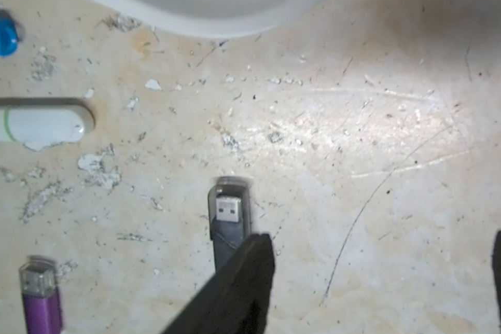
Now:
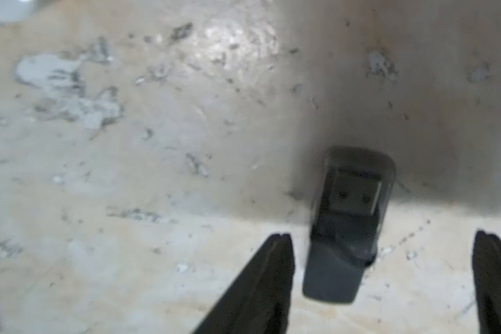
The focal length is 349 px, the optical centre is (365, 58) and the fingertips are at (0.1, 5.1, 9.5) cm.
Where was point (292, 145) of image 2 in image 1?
[198, 187]
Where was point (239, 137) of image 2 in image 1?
[173, 185]
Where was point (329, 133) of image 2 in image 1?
[213, 178]
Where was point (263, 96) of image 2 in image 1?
[180, 162]
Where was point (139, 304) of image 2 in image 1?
[136, 302]
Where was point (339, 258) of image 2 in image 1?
[227, 251]
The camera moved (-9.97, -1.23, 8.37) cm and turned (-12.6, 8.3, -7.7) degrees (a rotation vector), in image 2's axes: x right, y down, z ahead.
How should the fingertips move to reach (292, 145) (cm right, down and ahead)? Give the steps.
Same point in image 1: (198, 187)
Lens distortion: small
With the camera's turn undone = (198, 187) rotated by (12.6, -8.3, 7.7) degrees = (130, 85)
Disparity in x = 130 - 292 = -162 px
Pixels from centre = 130 - 365 = -235 px
Depth = (focal length * move right - pixels from centre * move ahead) / disparity = (349 * (-9.97) - (-235) * 8.37) / (-162) = (-3479.53 - (-1966.95)) / (-162) = -1512.58 / (-162) = 9.3 cm
Right of the camera = (x - centre x) * depth / focal length = (292 - 365) * 9.3 / 349 = -1.9 cm
Down from the camera = (y - centre y) * depth / focal length = (145 - 58) * 9.3 / 349 = 2.3 cm
Offset = (right, down, depth) - fingertips = (-1.9, 2.3, 9.3) - (0.1, 5.1, 9.5) = (-2.0, -2.8, -0.2) cm
Is that point where the fingertips would close? no
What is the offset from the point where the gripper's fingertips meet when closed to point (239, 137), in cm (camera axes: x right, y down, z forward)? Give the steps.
Same point in image 1: (173, 185)
Lens distortion: small
With the camera's turn undone = (173, 185) rotated by (12.6, -8.3, 7.7) degrees = (101, 80)
Disparity in x = 101 - 239 = -138 px
Pixels from centre = 101 - 365 = -264 px
Depth = (focal length * move right - pixels from centre * move ahead) / disparity = (349 * (-9.97) - (-264) * 8.37) / (-138) = (-3479.53 - (-2209.68)) / (-138) = -1269.85 / (-138) = 9.2 cm
Right of the camera: about -3.3 cm
Down from the camera: about 1.9 cm
Offset = (right, down, depth) - fingertips = (-3.3, 1.9, 9.2) - (0.1, 5.1, 9.5) = (-3.4, -3.2, -0.3) cm
Is that point where the fingertips would close? no
